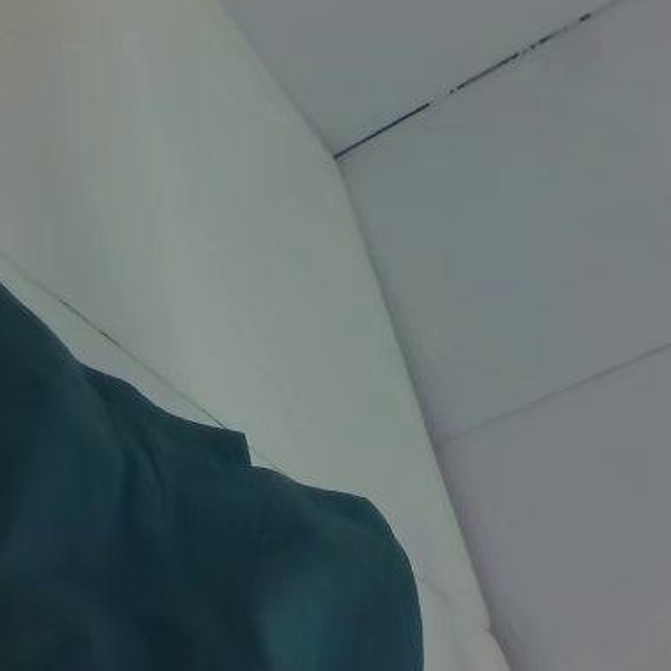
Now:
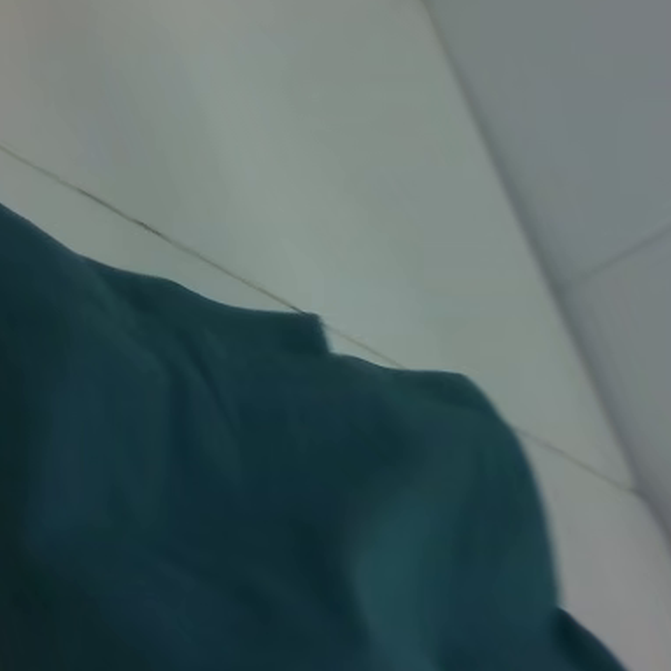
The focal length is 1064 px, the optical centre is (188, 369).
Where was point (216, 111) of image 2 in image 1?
[168, 246]
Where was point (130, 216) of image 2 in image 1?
[96, 324]
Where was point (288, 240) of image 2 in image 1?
[218, 364]
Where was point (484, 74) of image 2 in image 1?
[388, 245]
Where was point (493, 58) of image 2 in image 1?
[397, 233]
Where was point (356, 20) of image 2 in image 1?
[285, 184]
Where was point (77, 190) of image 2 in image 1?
[58, 296]
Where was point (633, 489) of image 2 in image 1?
[489, 630]
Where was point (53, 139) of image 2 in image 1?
[42, 251]
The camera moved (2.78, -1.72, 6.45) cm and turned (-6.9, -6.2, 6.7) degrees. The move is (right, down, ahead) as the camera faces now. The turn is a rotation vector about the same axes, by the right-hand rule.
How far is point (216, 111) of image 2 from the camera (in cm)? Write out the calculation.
Match in image 1: (168, 246)
Lens distortion: small
With the camera's turn undone = (168, 246) rotated by (6.9, 6.2, -6.7) degrees = (262, 110)
Disparity in x = 262 - 216 = 46 px
Pixels from centre = 262 - 188 = 74 px
Depth = (focal length * move right - pixels from centre * move ahead) / disparity = (1064 * 2.78 - 74 * 6.45) / 46 = (2957.92 - 477.3) / 46 = 2480.62 / 46 = 53.9 cm
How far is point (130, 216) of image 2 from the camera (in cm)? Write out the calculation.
Match in image 1: (96, 324)
Lens distortion: small
With the camera's turn undone = (96, 324) rotated by (6.9, 6.2, -6.7) degrees = (199, 199)
Disparity in x = 199 - 130 = 69 px
Pixels from centre = 199 - 188 = 11 px
Depth = (focal length * move right - pixels from centre * move ahead) / disparity = (1064 * 2.78 - 11 * 6.45) / 69 = (2957.92 - 70.95) / 69 = 2886.97 / 69 = 41.8 cm
